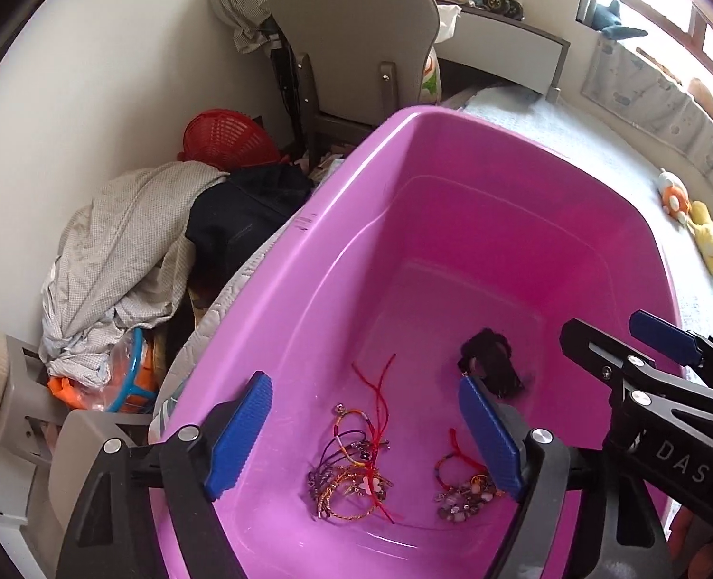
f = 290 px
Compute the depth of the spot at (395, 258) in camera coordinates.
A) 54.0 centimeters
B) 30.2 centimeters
B
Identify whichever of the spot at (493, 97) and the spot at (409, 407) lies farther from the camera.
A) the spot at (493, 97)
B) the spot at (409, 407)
A
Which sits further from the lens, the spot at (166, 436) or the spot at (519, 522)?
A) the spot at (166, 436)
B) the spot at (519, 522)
A
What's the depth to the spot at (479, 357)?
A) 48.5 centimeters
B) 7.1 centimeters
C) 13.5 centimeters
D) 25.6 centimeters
D
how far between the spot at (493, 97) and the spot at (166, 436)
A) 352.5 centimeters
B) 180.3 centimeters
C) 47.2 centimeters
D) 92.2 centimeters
D
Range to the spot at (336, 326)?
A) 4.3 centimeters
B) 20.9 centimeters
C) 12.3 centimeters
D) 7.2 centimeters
B
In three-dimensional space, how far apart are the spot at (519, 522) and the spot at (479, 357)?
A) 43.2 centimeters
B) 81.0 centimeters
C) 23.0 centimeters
C
